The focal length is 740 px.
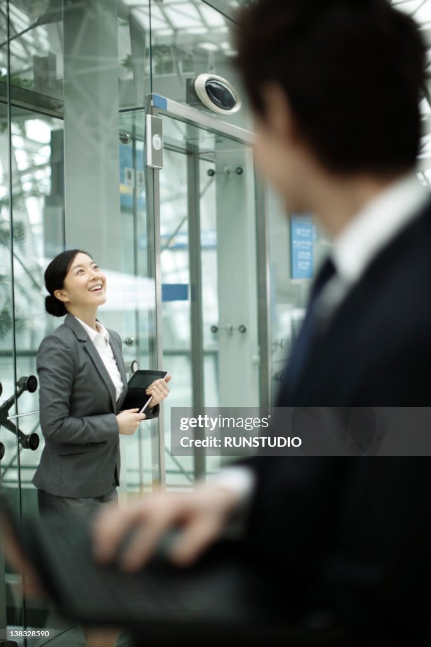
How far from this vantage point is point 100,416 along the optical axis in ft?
9.09

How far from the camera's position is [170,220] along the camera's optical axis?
4.49m

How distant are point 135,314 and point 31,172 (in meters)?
0.75

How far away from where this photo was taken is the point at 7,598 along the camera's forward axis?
2.87m

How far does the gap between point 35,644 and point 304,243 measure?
8.82 ft

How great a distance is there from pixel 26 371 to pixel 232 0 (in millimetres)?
2278

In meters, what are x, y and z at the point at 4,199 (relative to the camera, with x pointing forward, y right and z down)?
(2.78, -0.80, -0.47)

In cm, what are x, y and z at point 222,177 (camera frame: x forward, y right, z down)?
(429, 4, -85)

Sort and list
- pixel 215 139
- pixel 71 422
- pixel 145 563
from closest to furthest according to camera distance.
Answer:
pixel 145 563
pixel 71 422
pixel 215 139

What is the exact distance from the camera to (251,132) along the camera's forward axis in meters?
4.01

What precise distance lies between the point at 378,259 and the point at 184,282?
3.85 meters

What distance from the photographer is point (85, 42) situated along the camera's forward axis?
128 inches

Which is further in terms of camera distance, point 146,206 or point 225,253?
point 225,253

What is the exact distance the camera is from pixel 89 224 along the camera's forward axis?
3.23 meters

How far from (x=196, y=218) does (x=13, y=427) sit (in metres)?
2.10

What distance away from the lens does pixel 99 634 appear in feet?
9.73

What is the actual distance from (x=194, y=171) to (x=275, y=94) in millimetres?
3677

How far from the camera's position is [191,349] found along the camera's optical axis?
459cm

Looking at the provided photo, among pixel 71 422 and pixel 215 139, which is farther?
pixel 215 139

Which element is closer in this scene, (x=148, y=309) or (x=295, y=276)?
(x=148, y=309)

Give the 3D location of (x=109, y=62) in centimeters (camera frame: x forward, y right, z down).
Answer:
(325, -47, -115)

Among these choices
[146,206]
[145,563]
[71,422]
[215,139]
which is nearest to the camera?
[145,563]

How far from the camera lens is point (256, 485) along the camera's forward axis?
68 cm
